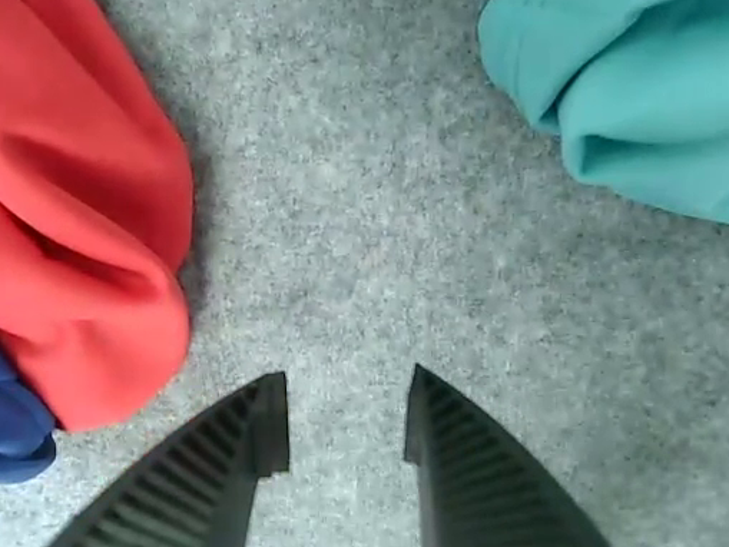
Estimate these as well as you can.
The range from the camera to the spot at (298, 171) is 20 cm.
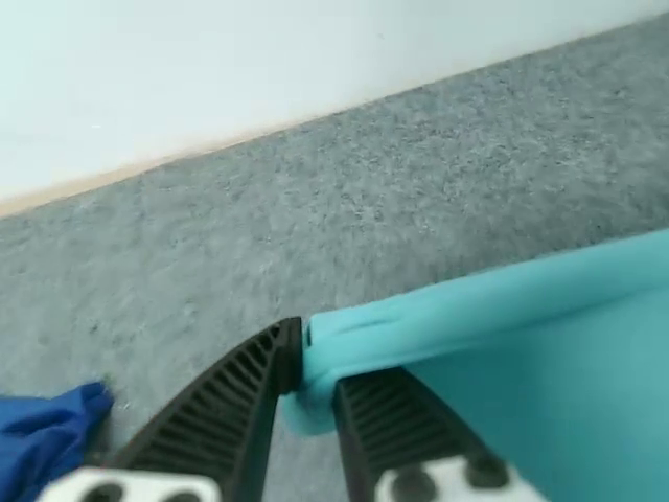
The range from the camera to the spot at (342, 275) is 30 cm.
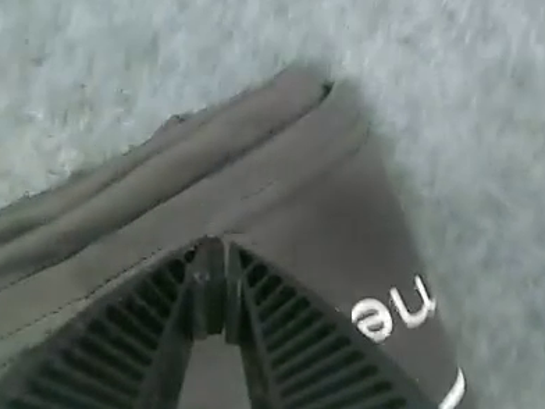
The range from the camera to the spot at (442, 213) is 21 cm.
